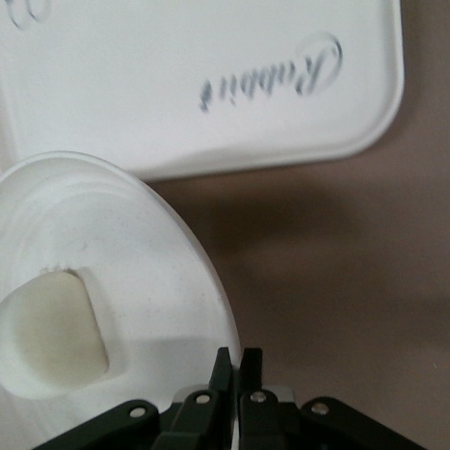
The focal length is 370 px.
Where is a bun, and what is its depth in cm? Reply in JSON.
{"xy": [45, 332], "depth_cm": 16.9}
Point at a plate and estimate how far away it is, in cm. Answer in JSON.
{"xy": [127, 242], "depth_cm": 18.0}
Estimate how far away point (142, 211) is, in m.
0.172
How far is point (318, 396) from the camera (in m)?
0.234
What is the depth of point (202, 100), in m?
0.223
